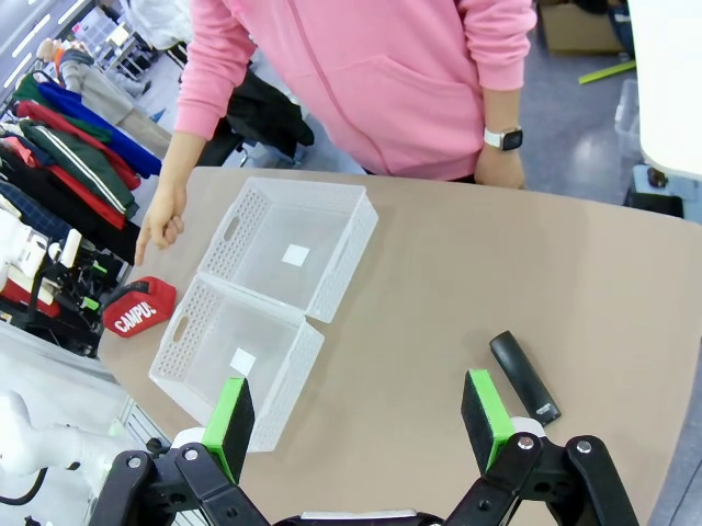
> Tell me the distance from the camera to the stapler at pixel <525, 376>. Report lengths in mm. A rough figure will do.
404 mm
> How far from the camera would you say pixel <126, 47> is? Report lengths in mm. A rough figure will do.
3953 mm
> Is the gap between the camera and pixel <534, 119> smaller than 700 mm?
no
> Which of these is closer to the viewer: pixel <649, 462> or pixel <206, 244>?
pixel <649, 462>
